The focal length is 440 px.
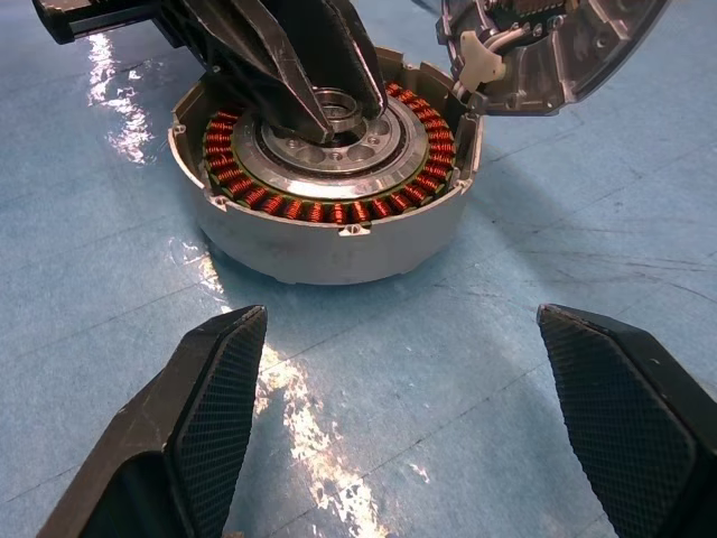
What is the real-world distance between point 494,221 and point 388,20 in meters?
0.153

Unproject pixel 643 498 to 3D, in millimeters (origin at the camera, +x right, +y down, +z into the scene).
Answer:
(44, 35, 67)

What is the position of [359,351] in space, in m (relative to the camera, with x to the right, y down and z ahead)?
(0.001, 0.024, 0.128)

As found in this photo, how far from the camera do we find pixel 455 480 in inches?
4.29

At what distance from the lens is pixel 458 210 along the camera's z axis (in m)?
0.129

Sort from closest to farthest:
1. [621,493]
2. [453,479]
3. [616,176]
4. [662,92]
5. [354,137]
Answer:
[621,493] → [453,479] → [354,137] → [616,176] → [662,92]

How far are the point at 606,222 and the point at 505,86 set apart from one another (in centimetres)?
6.7

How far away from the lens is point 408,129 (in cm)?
14.3

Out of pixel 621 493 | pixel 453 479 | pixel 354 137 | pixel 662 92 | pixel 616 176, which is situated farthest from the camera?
pixel 662 92

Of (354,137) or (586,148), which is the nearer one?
(354,137)

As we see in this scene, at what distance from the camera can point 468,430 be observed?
4.55 inches

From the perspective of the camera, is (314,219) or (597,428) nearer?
(597,428)

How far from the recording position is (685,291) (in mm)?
141

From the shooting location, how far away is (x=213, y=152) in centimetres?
13.5

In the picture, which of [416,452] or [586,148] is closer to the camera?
[416,452]

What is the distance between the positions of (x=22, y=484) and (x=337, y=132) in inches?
4.97

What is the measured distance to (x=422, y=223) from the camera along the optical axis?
0.118 metres

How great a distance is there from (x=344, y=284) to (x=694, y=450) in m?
0.086

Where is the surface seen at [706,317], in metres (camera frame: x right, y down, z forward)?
(0.110, 0.015, 0.136)

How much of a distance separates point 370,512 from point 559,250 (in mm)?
104

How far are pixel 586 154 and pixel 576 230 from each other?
0.045 m

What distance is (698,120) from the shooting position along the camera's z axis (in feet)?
0.644

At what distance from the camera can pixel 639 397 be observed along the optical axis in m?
0.068
